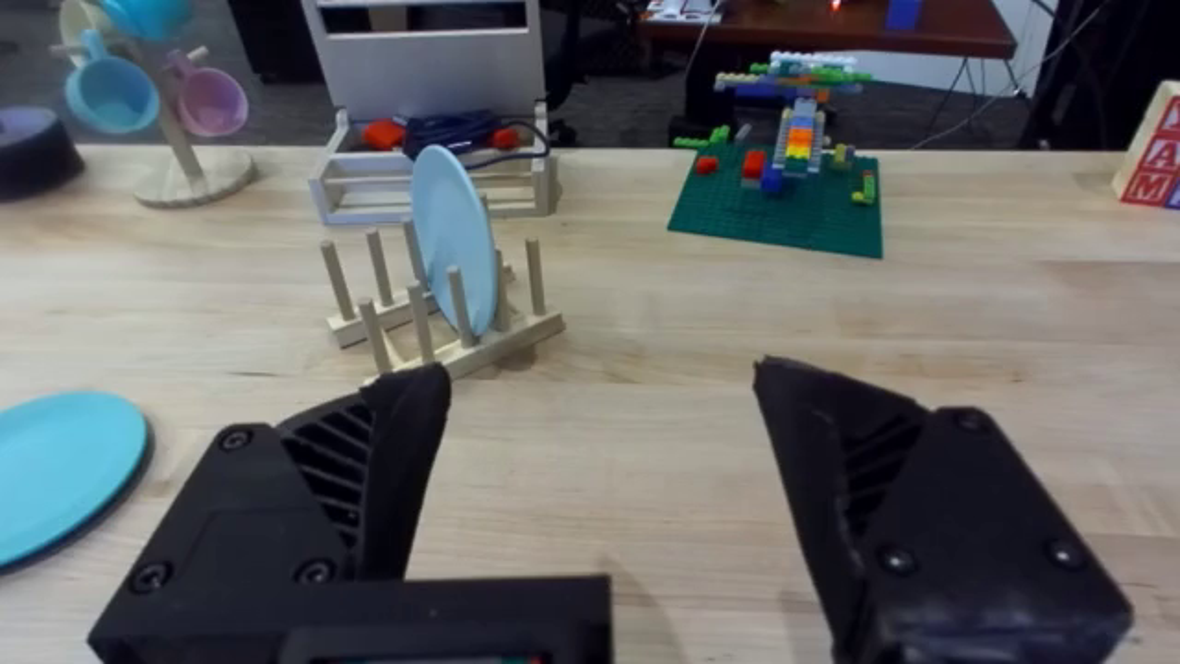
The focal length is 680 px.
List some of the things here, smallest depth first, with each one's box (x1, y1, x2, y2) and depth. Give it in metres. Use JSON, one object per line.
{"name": "light blue plate", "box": [0, 391, 149, 570], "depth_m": 0.360}
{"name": "brown desk", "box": [0, 146, 1180, 664], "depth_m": 0.365}
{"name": "light blue plate", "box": [411, 146, 500, 336], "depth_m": 0.397}
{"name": "blue cup", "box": [65, 30, 160, 135], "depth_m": 0.518}
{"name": "wooden letter block", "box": [1123, 172, 1173, 207], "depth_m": 0.535}
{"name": "green lego baseplate", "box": [667, 144, 883, 258], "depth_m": 0.537}
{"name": "white wooden crate", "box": [308, 101, 557, 225], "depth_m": 0.546}
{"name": "lego brick model", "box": [669, 52, 883, 258], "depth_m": 0.563}
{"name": "pink cup", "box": [168, 50, 249, 136], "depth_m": 0.581}
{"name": "black tape roll", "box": [0, 107, 83, 201], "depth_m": 0.587}
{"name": "wooden mug tree", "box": [50, 0, 256, 208], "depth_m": 0.594}
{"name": "brown desk", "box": [640, 0, 1018, 140], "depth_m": 1.233}

